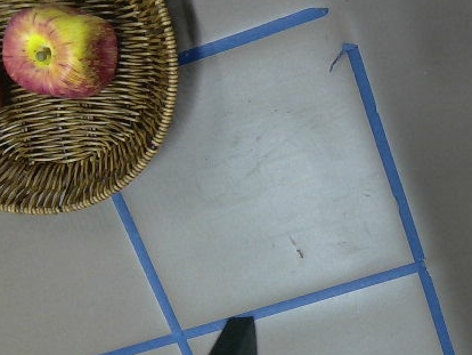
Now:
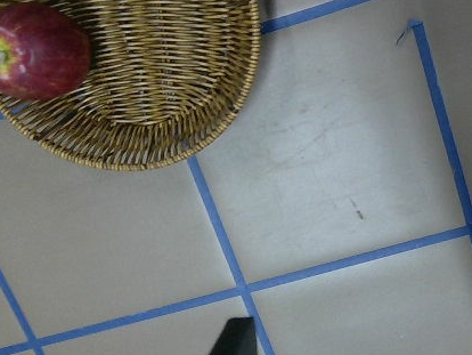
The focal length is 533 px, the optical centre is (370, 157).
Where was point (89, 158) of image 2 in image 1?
[2, 201]
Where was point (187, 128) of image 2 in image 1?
[107, 166]
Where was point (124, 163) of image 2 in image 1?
[39, 206]
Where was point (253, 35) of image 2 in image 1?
[170, 66]
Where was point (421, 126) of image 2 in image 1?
[361, 157]
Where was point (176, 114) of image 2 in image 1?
[97, 151]
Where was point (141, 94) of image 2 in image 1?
[60, 130]
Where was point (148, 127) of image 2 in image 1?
[69, 165]
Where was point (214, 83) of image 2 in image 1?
[137, 117]
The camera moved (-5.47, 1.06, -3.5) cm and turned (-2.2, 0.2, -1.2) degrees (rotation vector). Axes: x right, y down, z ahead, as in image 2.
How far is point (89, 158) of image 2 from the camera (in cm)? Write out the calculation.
Same point in image 1: (2, 201)
Lens distortion: small
With the camera's turn undone = (2, 201) rotated by (2.2, -0.2, 1.2) degrees = (-1, 173)
Parallax in x = -1 - 89 = -90 px
Pixels from centre = -1 - 370 = -371 px
Depth = (focal length * move right - pixels from centre * move ahead) / parallax = (533 * (-5.47) - (-371) * (-3.5)) / (-90) = (-2915.51 - 1298.5) / (-90) = -4214.01 / (-90) = 46.8 cm
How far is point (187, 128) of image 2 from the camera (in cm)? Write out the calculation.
Same point in image 1: (107, 166)
Lens distortion: small
With the camera's turn undone = (107, 166) rotated by (2.2, -0.2, 1.2) degrees = (105, 140)
Parallax in x = 105 - 187 = -82 px
Pixels from centre = 105 - 370 = -265 px
Depth = (focal length * move right - pixels from centre * move ahead) / parallax = (533 * (-5.47) - (-265) * (-3.5)) / (-82) = (-2915.51 - 927.5) / (-82) = -3843.01 / (-82) = 46.9 cm
